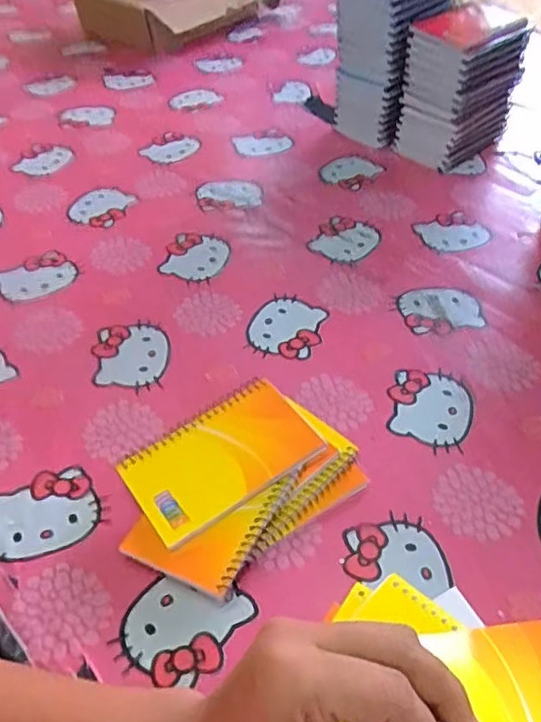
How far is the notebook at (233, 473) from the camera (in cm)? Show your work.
Opposite edges: (141, 512), (296, 412)
True span ~ 13.4 cm
Span in pixels = sqrt((296 - 141)**2 + (512 - 412)**2) = 184 px
Focal length ~ 630 px
Distance = focal length * true span / span in pixels = 630 * 13.4 / 184 = 45.9 cm
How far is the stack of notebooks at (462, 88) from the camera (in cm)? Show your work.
Opposite edges: (475, 4), (442, 172)
True span ~ 21.8 cm
Span in pixels = sqrt((475 - 442)**2 + (172 - 4)**2) = 171 px
Distance = focal length * true span / span in pixels = 630 * 21.8 / 171 = 80.3 cm
